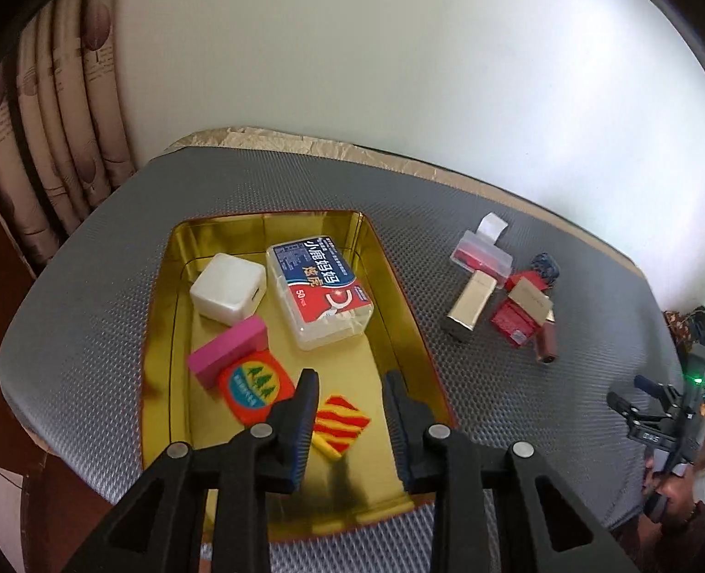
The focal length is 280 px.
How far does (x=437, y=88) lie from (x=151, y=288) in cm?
50.2

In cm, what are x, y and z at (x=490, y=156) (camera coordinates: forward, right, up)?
(44.8, 26.4, 25.2)

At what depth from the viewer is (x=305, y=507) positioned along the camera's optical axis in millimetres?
134

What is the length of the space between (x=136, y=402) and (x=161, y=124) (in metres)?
0.637

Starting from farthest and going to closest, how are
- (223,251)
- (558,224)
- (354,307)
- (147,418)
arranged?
(558,224) > (223,251) > (354,307) > (147,418)

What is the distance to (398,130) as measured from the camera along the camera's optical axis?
45.1 cm

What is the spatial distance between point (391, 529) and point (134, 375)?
221 millimetres

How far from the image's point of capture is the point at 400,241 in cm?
31.2

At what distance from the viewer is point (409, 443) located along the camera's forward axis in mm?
72

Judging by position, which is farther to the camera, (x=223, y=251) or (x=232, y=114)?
(x=232, y=114)

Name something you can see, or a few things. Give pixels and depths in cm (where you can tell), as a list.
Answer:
- pink block (228, 350): 16.3 cm
- gold-lined tin (390, 278): 20.8 cm
- round red badge (255, 386): 16.3 cm
- clear floss-pick box (320, 294)
- white charger cube (228, 288): 19.3 cm

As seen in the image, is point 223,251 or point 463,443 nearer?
point 463,443

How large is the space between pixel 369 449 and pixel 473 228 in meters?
0.313

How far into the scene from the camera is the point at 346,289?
0.684 ft

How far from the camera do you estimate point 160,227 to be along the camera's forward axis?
0.269 metres

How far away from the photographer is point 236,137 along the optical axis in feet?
1.411

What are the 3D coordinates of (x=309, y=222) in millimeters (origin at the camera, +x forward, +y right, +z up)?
(243, -38, 57)

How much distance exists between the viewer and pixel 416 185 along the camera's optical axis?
403mm
